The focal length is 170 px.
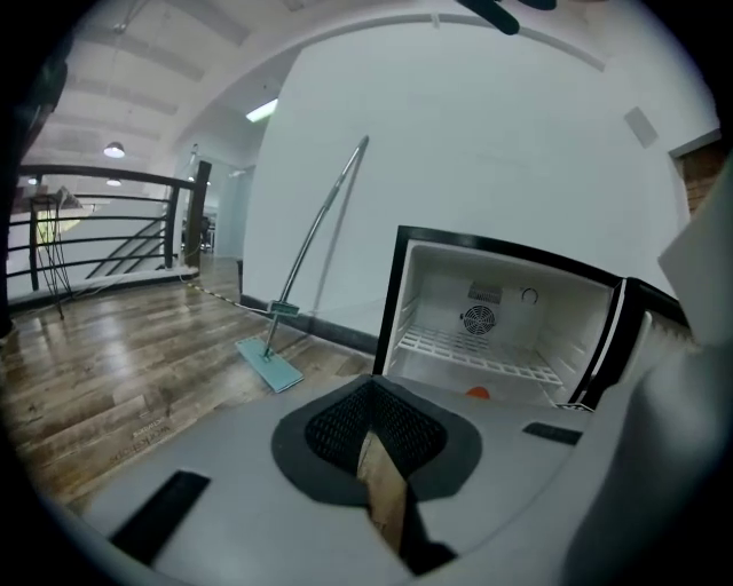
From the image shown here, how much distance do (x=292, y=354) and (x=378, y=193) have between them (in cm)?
70.9

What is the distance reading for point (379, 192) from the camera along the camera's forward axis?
2.032 ft

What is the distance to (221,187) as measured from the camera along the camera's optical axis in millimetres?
2848

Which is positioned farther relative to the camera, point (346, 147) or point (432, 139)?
point (346, 147)

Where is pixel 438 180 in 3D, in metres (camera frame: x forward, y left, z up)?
(0.547, -0.258, 0.409)

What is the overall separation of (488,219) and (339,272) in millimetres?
608

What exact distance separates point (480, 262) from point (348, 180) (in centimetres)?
62.4

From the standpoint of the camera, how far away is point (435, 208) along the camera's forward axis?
22.33 inches

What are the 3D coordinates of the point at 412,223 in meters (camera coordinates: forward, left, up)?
(0.600, -0.165, 0.248)

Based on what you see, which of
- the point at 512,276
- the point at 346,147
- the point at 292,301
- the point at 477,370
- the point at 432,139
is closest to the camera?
the point at 512,276

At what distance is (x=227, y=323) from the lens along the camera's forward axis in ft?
2.39

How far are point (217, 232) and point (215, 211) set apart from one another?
1.764 ft

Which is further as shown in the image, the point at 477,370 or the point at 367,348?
the point at 367,348

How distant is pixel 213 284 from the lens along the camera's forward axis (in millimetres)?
1286

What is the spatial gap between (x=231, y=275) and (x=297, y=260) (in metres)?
1.80

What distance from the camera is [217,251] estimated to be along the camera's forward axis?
3209 mm

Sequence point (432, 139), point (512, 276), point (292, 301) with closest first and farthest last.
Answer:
point (512, 276) < point (432, 139) < point (292, 301)

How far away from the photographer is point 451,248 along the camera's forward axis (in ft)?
0.78

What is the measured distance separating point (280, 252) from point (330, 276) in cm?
31.5

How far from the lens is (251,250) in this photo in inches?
34.22

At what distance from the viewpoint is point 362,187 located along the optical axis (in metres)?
0.64

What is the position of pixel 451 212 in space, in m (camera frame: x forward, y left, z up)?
(0.552, -0.299, 0.282)
